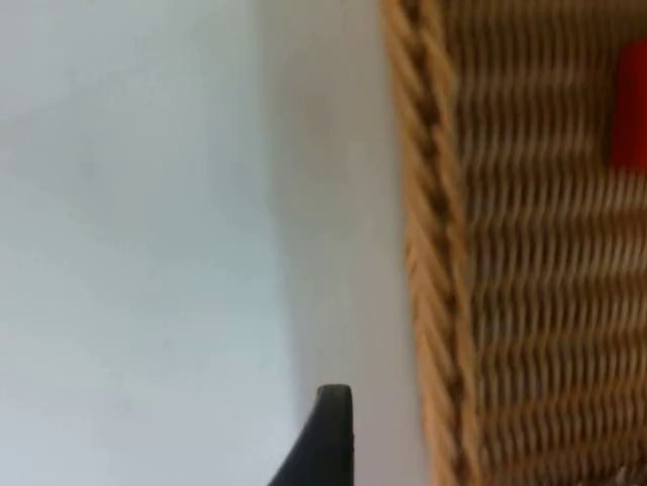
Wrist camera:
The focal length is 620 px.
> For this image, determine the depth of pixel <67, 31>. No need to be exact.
~19 centimeters.
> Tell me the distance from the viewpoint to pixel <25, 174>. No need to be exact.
~19 centimeters.
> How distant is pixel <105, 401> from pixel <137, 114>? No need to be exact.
~9 centimeters.
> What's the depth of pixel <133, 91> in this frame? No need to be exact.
~20 centimeters.
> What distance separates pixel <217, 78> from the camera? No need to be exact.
~21 centimeters.
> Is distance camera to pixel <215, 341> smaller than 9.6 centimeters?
No.
